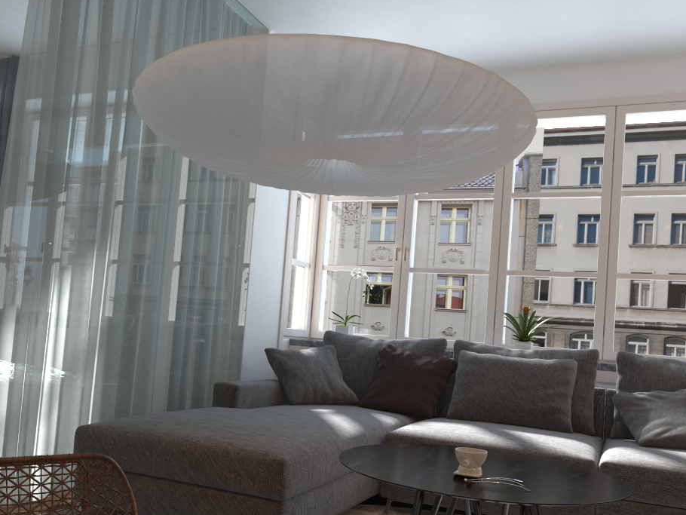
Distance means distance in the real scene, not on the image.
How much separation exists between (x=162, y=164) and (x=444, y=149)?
1744 millimetres

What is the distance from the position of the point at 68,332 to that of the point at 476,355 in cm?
220

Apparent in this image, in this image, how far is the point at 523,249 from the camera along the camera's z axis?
59.0 meters

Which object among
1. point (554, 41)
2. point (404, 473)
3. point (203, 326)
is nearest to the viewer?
point (404, 473)

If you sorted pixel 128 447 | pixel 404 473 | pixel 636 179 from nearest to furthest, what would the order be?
1. pixel 404 473
2. pixel 128 447
3. pixel 636 179

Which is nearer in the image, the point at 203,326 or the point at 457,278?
the point at 203,326

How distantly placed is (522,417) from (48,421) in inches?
91.6

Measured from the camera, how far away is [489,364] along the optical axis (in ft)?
12.3

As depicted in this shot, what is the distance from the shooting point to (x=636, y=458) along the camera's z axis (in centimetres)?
281

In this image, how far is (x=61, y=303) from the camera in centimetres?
281

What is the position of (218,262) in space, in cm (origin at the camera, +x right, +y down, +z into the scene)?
(-73, 3, 390)

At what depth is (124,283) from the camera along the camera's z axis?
10.4ft

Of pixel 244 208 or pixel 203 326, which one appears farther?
pixel 244 208

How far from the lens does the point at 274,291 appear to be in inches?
179

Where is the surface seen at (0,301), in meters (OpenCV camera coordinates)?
(-1.32, 0.17, 2.54)

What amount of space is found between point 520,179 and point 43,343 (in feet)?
197

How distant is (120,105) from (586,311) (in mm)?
57654

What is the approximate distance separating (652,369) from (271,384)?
2075 millimetres

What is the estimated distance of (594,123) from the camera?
2797 centimetres

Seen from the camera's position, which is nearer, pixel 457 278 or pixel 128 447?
pixel 128 447

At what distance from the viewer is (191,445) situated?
2422 mm

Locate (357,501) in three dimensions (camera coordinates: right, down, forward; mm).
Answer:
(66, 1085, 2897)

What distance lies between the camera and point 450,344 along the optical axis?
182 inches
